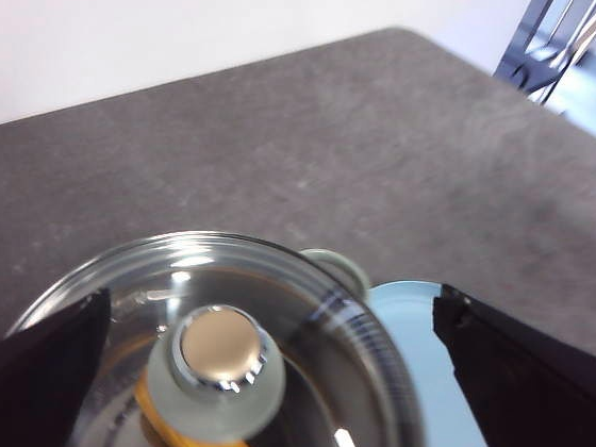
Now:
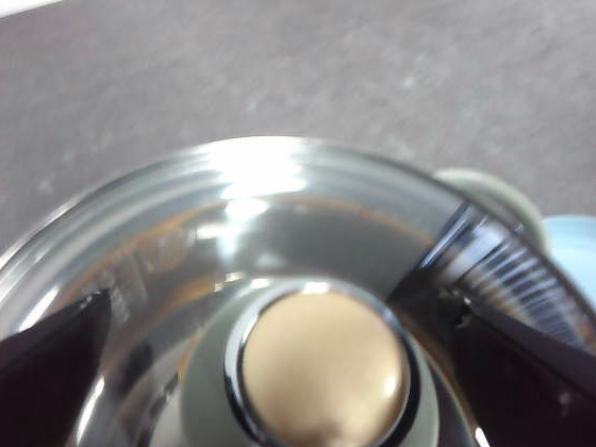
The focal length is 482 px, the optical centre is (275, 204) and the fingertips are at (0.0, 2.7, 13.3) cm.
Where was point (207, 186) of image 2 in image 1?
[156, 261]
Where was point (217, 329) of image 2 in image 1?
[166, 336]
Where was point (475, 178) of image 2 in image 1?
[330, 254]
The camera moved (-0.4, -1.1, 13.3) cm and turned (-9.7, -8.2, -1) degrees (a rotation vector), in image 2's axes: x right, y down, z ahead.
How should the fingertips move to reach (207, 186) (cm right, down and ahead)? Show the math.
In image 1: (156, 261)
Lens distortion: small
Without the rotation = (156, 261) rotated by (9.7, 8.2, 1) degrees = (227, 177)
Disparity in x = 227 − 207 = 20 px
Pixels from centre = 227 − 275 = -48 px
Depth = (focal length × move right − pixels from centre × move ahead) ÷ disparity = (482 × (-0.4) − (-48) × 13.3) ÷ 20 = (-192.8 − (-638.4)) ÷ 20 = 445.6 ÷ 20 = 22.3 cm
Right of the camera = (x − centre x) × depth ÷ focal length = (207 − 275) × 22.3 ÷ 482 = -3.1 cm
Down from the camera = (y − centre y) × depth ÷ focal length = (186 − 204) × 22.3 ÷ 482 = -0.8 cm
Offset = (right, down, depth) − fingertips = (-3.1, -0.8, 22.3) − (0.0, 2.7, 13.3) = (-3.1, -3.5, 9.0) cm
Between the fingers? no
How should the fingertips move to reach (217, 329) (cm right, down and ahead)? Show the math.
In image 1: (166, 336)
Lens distortion: small
Without the rotation = (166, 336) rotated by (9.7, 8.2, 1) degrees = (238, 248)
Disparity in y = 248 − 329 = -81 px
Pixels from centre = 248 − 204 = 44 px
Depth = (focal length × move down − pixels from centre × move ahead) ÷ disparity = (482 × (-1.1) − 44 × 13.3) ÷ (-81) = (-530.2 − 585.2) ÷ (-81) = -1115.4 ÷ (-81) = 13.8 cm
Right of the camera = (x − centre x) × depth ÷ focal length = (217 − 275) × 13.8 ÷ 482 = -1.7 cm
Down from the camera = (y − centre y) × depth ÷ focal length = (329 − 204) × 13.8 ÷ 482 = 3.6 cm
Offset = (right, down, depth) − fingertips = (-1.7, 3.6, 13.8) − (0.0, 2.7, 13.3) = (-1.7, 0.9, 0.5) cm
Between the fingers? yes
